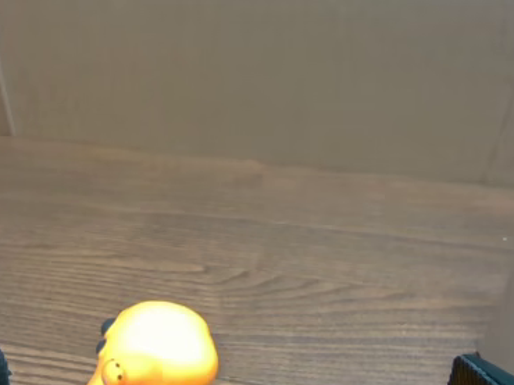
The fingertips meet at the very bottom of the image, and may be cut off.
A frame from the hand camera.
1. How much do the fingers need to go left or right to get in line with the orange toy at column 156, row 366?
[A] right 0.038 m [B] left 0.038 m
[B]
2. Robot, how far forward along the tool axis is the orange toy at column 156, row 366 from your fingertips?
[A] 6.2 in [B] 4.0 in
[B]
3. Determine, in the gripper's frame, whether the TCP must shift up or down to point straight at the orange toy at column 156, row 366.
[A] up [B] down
[B]
